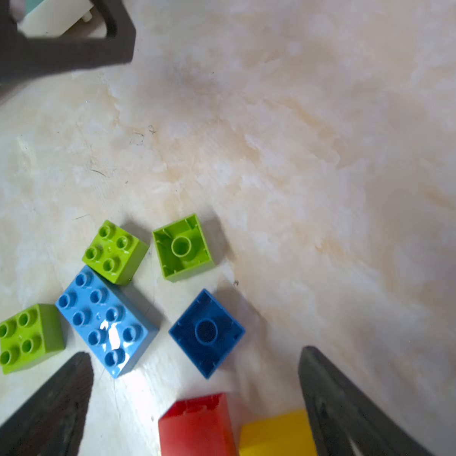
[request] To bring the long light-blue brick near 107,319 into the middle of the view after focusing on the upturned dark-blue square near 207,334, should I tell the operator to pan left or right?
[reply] left
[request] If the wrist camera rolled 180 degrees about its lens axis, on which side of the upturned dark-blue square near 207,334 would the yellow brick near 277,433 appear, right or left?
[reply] left
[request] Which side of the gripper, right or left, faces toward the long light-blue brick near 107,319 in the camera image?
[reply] left
